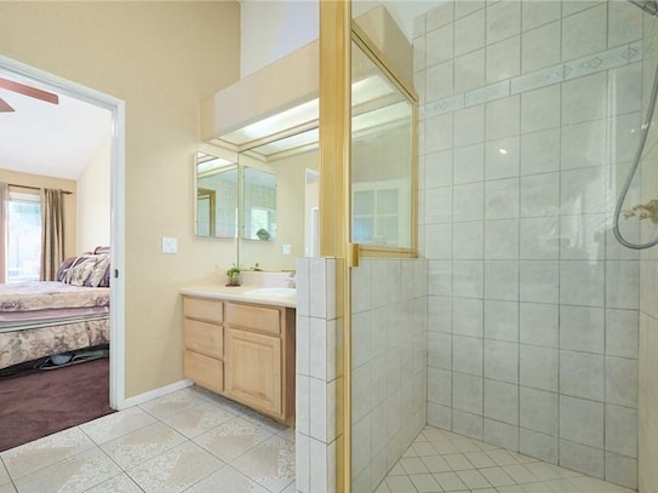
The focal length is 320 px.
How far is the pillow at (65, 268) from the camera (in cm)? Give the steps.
Opposite edges: (74, 256), (59, 282)
Real size ≈ 40.9 cm
Apparent size = √((74 - 59)² + (282 - 256)²) = 30 px
Distance = focal length · real size / apparent size = 320 · 40.9 / 30 = 436.3 cm
